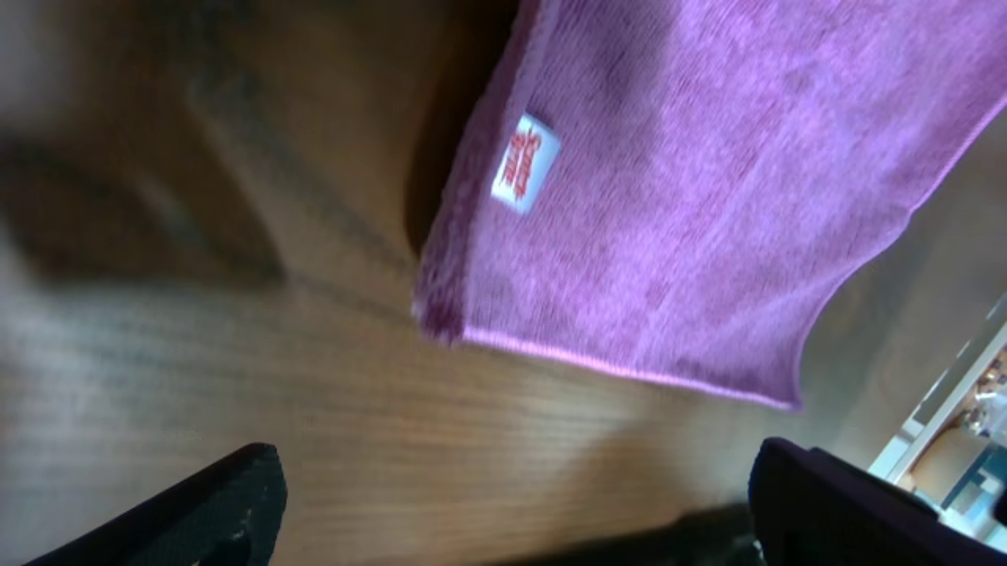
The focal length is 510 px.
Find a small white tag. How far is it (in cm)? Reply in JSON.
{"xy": [532, 148], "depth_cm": 12.9}
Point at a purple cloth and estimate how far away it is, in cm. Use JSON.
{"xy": [763, 123], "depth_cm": 18.9}
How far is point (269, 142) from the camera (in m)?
0.10
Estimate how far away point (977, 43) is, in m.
0.25
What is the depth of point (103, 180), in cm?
9.1
